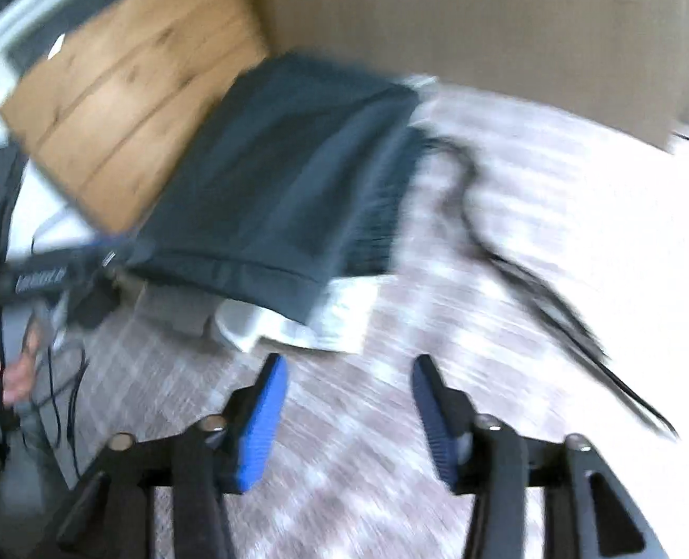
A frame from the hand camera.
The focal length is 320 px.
### From where this photo was taken, how far away is the spot at pixel <247, 246> in inches?
7.8 inches

### Give the 3D distance separating the spot at pixel <192, 283> and the spot at pixel <460, 236>. I need it in inches.
7.8 inches

### How far back from the lens is the spot at pixel <460, 236> in inches?
9.2 inches

### The spot at pixel <473, 338> — depth in inches?
7.6 inches

### What's the depth of the spot at pixel <318, 82> in this frame in inches?
11.7 inches

